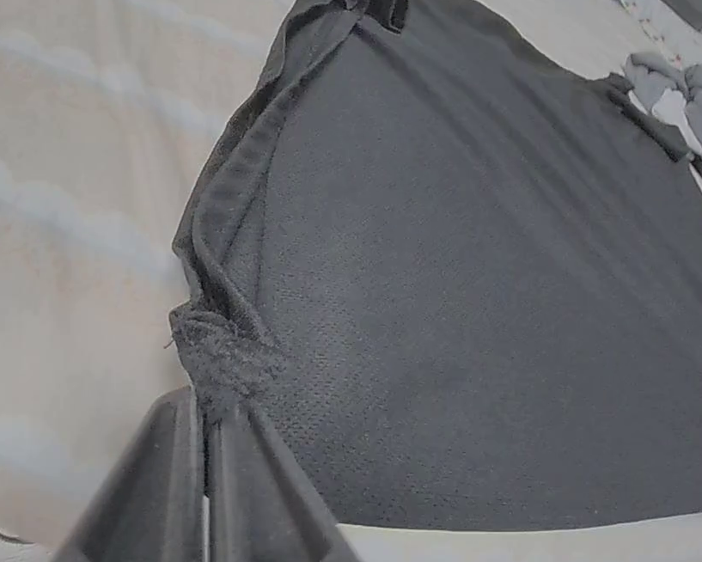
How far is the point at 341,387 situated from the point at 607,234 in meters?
0.222

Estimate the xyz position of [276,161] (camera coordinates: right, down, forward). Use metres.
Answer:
(-0.030, -0.050, 0.182)

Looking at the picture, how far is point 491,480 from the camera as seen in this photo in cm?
16.6

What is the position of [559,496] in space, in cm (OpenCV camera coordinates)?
(8.9, 8.9, 18.3)

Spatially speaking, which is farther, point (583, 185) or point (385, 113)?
point (583, 185)

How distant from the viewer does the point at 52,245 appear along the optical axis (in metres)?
0.125

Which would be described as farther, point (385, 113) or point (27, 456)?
point (385, 113)

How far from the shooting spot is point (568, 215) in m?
0.269

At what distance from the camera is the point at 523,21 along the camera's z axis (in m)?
0.505

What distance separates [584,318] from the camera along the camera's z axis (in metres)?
0.230

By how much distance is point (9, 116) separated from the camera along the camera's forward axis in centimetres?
13.1

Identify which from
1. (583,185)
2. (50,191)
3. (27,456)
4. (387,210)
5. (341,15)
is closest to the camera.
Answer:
(27,456)

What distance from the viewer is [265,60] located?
222mm

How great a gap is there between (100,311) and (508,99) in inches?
11.83

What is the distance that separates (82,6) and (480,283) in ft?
0.796

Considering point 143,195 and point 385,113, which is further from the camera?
point 385,113

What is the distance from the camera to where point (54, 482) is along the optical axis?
0.106 metres

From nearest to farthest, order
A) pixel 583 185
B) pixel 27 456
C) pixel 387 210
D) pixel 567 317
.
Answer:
pixel 27 456 → pixel 387 210 → pixel 567 317 → pixel 583 185

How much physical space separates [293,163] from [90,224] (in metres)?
0.089

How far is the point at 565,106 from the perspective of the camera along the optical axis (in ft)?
1.154

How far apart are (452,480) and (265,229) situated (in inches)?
4.35

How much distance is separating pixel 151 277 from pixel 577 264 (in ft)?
0.722

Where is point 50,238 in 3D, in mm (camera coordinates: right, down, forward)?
(-98, -10, 125)
